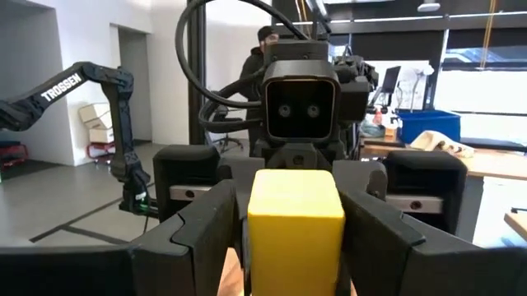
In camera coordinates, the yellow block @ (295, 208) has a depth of 3 inches.
